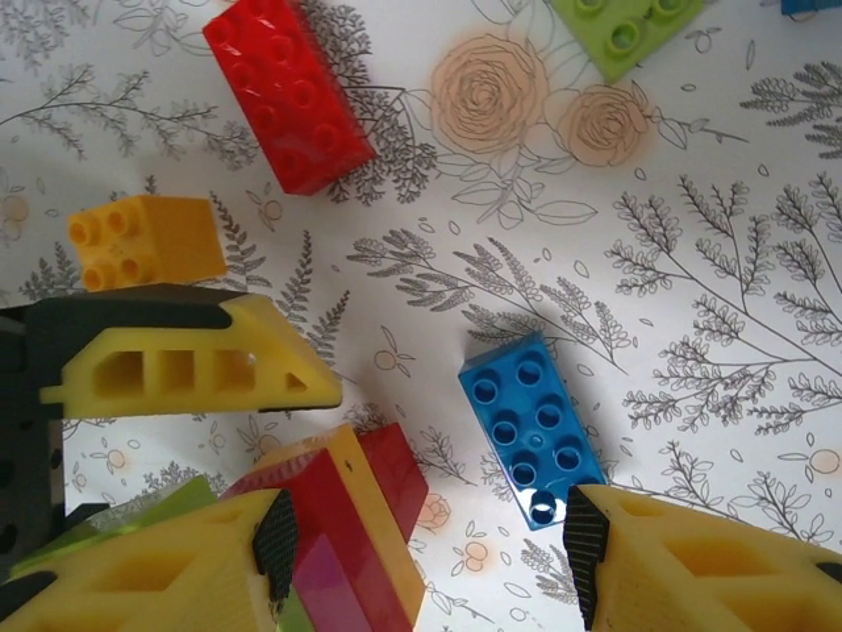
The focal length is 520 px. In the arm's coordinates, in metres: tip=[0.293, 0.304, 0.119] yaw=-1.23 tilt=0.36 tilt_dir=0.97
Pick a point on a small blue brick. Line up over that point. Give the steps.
Small blue brick: pixel (519, 398)
Where the gripper would land: (481, 386)
Offset right in the picture ≈ 0.013 m
Offset up in the picture ≈ -0.005 m
Picture right, in the arm's axes = (cos(yaw), sin(yaw)) = (cos(-1.23), sin(-1.23)) = (0.334, -0.942)
Picture up, in the arm's axes = (-sin(yaw), cos(yaw)) = (0.942, 0.334)
Move = offset right × picture right + offset up × picture up = 0.013 × (0.334, -0.942) + (-0.005) × (0.942, 0.334) = (0.000, -0.014) m
Target = tip + move = (0.293, 0.304) + (0.000, -0.014) = (0.293, 0.290) m
Length of the move = √(0.000² + (-0.014)²) = 0.014 m
Lined up to begin with (within 0.02 m)? 0.014 < 0.02, so yes
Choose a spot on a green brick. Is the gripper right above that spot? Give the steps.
Green brick: pixel (619, 32)
Where the gripper would land: (481, 386)
Offset right in the picture ≈ 0.042 m
Offset up in the picture ≈ 0.111 m
Picture right, in the arm's axes = (cos(yaw), sin(yaw)) = (cos(-1.23), sin(-1.23)) = (0.334, -0.942)
Picture up, in the arm's axes = (-sin(yaw), cos(yaw)) = (0.942, 0.334)
Move = offset right × picture right + offset up × picture up = 0.042 × (0.334, -0.942) + 0.111 × (0.942, 0.334) = (0.119, -0.002) m
Target = tip + move = (0.293, 0.304) + (0.119, -0.002) = (0.412, 0.302) m
Length of the move = √(0.119² + (-0.002)²) = 0.119 m
Lined up (within 0.02 m)? 0.119 ≥ 0.02, so no
